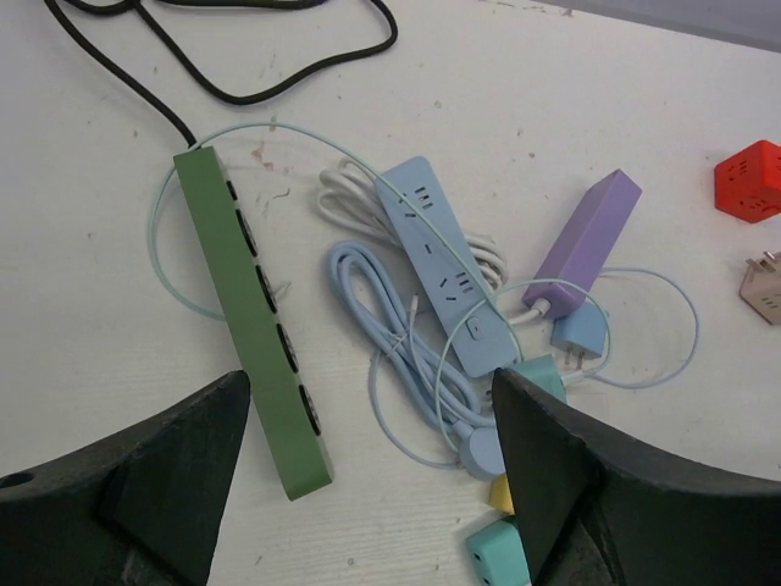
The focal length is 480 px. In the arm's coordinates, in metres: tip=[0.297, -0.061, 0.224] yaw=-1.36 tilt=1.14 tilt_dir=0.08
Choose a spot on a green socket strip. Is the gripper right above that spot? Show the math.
Green socket strip: pixel (283, 403)
Where the gripper would land: (310, 406)
Error right in the image ~ -0.017 m
Error up in the image ~ 0.001 m
Image right, in the arm's axes = (cos(yaw), sin(yaw)) = (cos(-1.36), sin(-1.36)) = (0.209, -0.978)
Image up, in the arm's axes = (-sin(yaw), cos(yaw)) = (0.978, 0.209)
Move = error right * image right + error up * image up = -0.017 * (0.209, -0.978) + 0.001 * (0.978, 0.209) = (-0.003, 0.017) m
New position = tip + move = (0.297, -0.061) + (-0.003, 0.017) = (0.294, -0.044) m
Length of the move = sqrt((-0.003)**2 + 0.017**2) = 0.017 m
Lined up (within 0.02 m)? 0.017 < 0.02, so yes
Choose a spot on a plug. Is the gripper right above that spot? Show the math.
Plug: pixel (579, 335)
Where the gripper would land: (310, 406)
Error right in the image ~ 0.227 m
Error up in the image ~ 0.063 m
Image right, in the arm's axes = (cos(yaw), sin(yaw)) = (cos(-1.36), sin(-1.36)) = (0.209, -0.978)
Image up, in the arm's axes = (-sin(yaw), cos(yaw)) = (0.978, 0.209)
Move = error right * image right + error up * image up = 0.227 * (0.209, -0.978) + 0.063 * (0.978, 0.209) = (0.109, -0.209) m
New position = tip + move = (0.297, -0.061) + (0.109, -0.209) = (0.406, -0.270) m
Length of the move = sqrt(0.109**2 + (-0.209)**2) = 0.236 m
Lined up (within 0.02 m)? 0.236 >= 0.02, so no
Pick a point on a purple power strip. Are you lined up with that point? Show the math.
Purple power strip: pixel (576, 259)
Where the gripper would land: (310, 406)
Error right in the image ~ 0.215 m
Error up in the image ~ 0.123 m
Image right, in the arm's axes = (cos(yaw), sin(yaw)) = (cos(-1.36), sin(-1.36)) = (0.209, -0.978)
Image up, in the arm's axes = (-sin(yaw), cos(yaw)) = (0.978, 0.209)
Move = error right * image right + error up * image up = 0.215 * (0.209, -0.978) + 0.123 * (0.978, 0.209) = (0.165, -0.185) m
New position = tip + move = (0.297, -0.061) + (0.165, -0.185) = (0.462, -0.246) m
Length of the move = sqrt(0.165**2 + (-0.185)**2) = 0.248 m
Lined up (within 0.02 m)? 0.248 >= 0.02, so no
